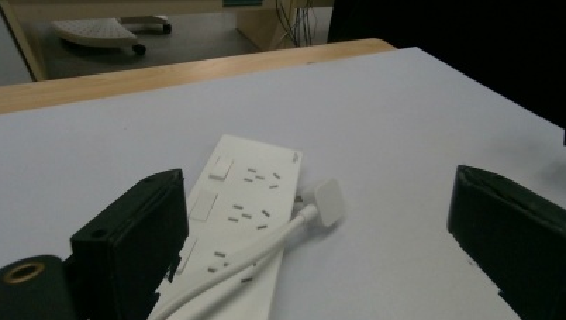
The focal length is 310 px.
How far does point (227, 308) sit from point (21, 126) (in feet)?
0.966

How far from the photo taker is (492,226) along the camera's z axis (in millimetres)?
76

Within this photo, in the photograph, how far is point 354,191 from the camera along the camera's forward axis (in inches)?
12.44

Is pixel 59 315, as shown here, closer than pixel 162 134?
Yes

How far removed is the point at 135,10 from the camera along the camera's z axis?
4.213ft

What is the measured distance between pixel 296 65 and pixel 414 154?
0.276 metres

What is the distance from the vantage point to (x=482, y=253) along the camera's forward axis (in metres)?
0.079

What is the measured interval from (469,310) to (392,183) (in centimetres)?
13.6

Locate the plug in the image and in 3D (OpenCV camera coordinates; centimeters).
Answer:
(327, 202), at (3.8, 3.6, 26.1)

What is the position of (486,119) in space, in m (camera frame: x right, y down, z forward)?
(0.316, -0.063, 0.469)

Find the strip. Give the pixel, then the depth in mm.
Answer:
(251,206), 252 mm

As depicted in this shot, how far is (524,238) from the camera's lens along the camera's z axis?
6.7 centimetres

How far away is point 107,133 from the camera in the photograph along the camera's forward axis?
326mm

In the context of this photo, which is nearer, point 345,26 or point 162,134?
point 162,134

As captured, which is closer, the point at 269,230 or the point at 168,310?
the point at 168,310

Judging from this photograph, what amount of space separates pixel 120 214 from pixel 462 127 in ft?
1.575

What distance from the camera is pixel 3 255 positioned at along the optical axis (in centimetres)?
21.9

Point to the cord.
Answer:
(248, 260)

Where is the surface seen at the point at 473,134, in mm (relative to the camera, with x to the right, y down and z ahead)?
(271, -36, 430)

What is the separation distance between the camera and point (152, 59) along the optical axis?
1697 millimetres
